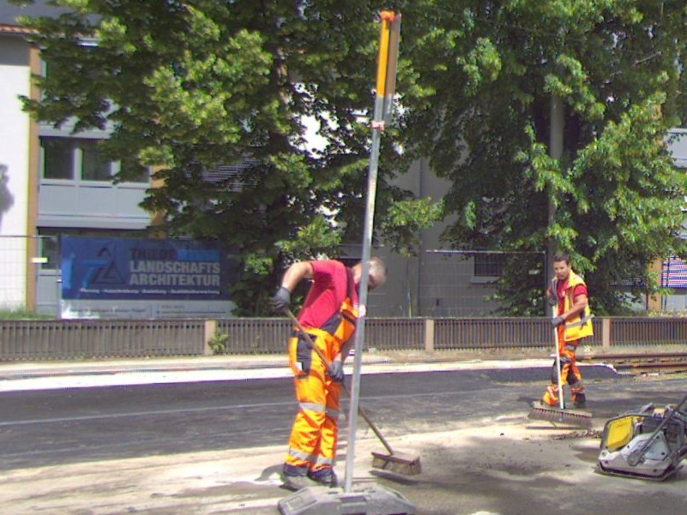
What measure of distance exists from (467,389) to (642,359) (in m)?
5.63

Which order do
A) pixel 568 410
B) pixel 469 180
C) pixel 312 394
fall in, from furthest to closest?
pixel 469 180 > pixel 568 410 > pixel 312 394

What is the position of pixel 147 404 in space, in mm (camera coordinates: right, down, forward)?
(-1919, 1444, 9225)

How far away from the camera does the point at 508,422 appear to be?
26.5 feet

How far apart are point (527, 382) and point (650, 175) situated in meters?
11.0

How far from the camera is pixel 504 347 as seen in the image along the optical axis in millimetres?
16199

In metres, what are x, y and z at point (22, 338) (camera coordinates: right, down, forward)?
(-4.54, 1.15, 13.70)

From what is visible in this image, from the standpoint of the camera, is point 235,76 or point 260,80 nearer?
point 235,76

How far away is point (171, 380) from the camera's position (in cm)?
1117

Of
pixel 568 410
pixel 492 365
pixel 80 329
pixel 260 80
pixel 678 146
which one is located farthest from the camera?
pixel 678 146

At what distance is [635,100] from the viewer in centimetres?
1787

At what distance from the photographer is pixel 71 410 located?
28.8 ft

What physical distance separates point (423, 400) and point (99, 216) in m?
20.2

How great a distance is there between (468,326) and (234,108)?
19.3ft

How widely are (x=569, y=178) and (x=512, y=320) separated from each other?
15.0ft

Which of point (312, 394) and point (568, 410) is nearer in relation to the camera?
point (312, 394)

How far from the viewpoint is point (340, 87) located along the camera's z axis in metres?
17.6

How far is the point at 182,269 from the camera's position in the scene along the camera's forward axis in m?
19.1

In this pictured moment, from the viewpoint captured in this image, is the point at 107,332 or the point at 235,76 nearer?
the point at 107,332

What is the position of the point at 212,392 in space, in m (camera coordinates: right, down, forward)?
(-1.39, 1.45, 9.90)

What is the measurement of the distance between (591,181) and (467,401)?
36.7ft

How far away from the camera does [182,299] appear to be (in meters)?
19.1

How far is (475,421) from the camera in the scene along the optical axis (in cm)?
815
